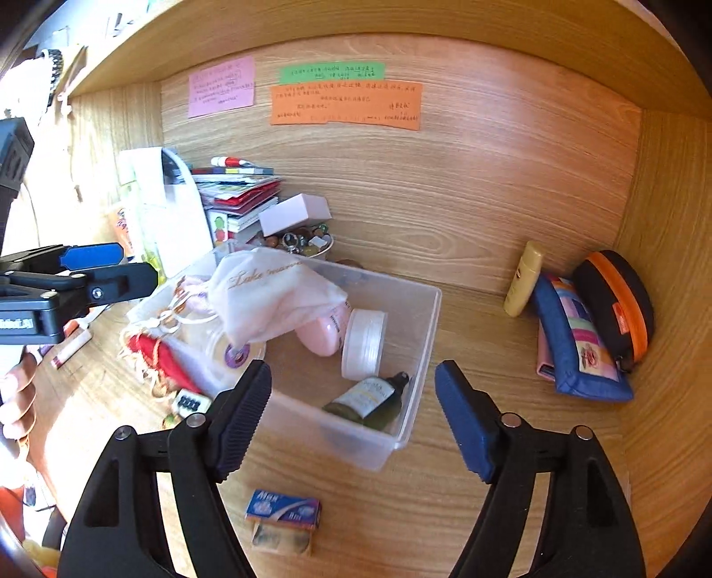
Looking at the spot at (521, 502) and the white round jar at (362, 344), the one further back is the white round jar at (362, 344).
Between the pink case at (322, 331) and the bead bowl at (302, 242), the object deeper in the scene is the bead bowl.
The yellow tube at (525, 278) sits 29.3 centimeters from the camera.
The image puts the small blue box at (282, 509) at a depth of 14.0 centimeters.
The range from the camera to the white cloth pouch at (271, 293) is 19.1 centimeters.
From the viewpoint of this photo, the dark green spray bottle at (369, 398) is 18.4 centimeters away.
